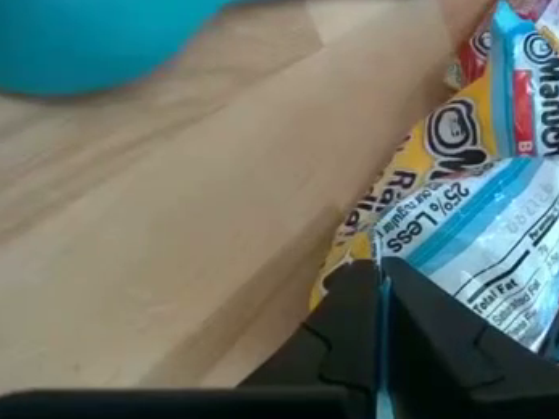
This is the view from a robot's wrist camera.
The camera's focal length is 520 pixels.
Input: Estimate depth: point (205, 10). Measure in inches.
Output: 5.1 inches.
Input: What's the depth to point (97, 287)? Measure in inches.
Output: Estimated at 4.9 inches.
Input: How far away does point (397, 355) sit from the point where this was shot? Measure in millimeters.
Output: Point (397, 355) sits about 86 millimeters away.
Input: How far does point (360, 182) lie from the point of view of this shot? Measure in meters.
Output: I'd say 0.179 meters.
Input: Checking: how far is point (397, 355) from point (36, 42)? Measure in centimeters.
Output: Estimated: 9.3 centimeters.
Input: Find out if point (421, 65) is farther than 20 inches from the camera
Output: No.
